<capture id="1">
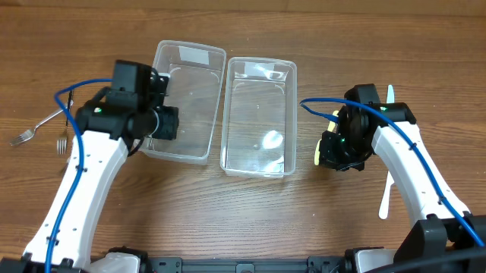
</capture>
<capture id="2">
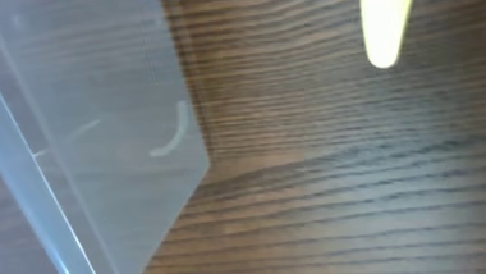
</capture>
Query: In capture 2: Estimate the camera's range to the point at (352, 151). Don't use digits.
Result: Eighteen centimetres
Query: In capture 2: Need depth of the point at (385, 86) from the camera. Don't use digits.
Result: Sixteen centimetres
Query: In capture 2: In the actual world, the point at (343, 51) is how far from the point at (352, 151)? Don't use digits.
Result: Five centimetres
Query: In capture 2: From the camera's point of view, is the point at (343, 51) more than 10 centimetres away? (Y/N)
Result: Y
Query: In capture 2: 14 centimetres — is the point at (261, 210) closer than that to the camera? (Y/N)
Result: N
